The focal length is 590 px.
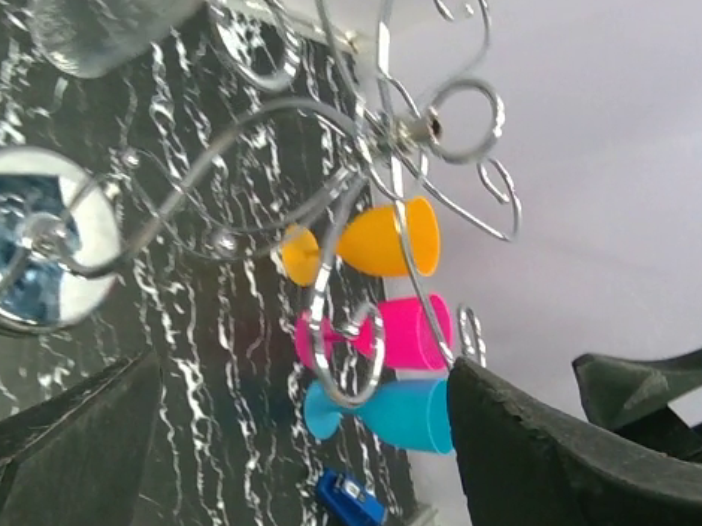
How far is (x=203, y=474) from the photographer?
0.550m

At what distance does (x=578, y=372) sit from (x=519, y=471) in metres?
0.301

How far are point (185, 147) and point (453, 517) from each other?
0.701m

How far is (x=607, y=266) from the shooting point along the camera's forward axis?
0.763 meters

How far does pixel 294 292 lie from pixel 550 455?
2.038 ft

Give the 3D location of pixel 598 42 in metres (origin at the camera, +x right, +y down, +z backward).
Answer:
(0.306, -0.273, -0.758)

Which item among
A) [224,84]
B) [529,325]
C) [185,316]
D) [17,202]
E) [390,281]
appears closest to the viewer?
[17,202]

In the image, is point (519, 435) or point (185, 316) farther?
point (185, 316)

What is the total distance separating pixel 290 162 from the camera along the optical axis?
725 millimetres

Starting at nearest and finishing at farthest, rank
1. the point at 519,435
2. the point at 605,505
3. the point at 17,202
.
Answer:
the point at 605,505, the point at 519,435, the point at 17,202

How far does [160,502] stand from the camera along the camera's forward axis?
503 millimetres

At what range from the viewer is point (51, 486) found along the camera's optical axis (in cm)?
8.5

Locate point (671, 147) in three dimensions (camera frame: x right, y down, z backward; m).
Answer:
(0.374, -0.135, -0.715)

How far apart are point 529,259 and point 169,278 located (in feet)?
1.626

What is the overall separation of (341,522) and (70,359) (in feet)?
1.410

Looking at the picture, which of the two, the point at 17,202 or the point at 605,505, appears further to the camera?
the point at 17,202

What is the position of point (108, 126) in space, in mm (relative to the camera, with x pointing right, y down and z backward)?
(-215, -121, -506)

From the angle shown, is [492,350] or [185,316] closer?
[185,316]

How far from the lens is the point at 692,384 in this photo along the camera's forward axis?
1.320 feet

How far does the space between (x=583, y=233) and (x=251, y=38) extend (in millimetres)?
480

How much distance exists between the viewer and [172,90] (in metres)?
0.576

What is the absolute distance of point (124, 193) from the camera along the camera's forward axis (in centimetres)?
51.3

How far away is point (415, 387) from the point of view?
625 millimetres
